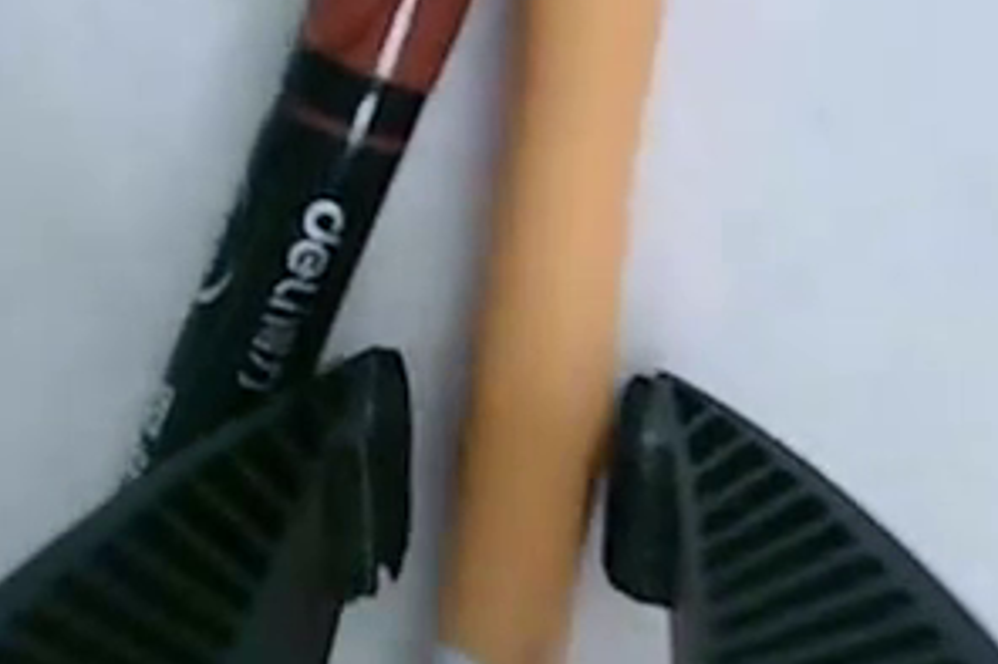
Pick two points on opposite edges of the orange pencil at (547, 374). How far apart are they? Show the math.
True span ≈ 1.3 cm
Edge pixels: (472, 363), (612, 384)
Span in pixels = √((612 - 472)² + (384 - 363)²) = 142 px
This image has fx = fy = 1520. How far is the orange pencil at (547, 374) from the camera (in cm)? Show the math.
Depth = focal length · true span / span in pixels = 1520 · 1.3 / 142 = 13.9 cm
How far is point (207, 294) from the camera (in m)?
0.141
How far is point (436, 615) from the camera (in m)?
0.155
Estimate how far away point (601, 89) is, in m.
0.139
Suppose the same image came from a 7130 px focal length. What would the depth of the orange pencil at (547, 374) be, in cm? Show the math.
Depth = focal length · true span / span in pixels = 7130 · 1.3 / 142 = 65.3 cm
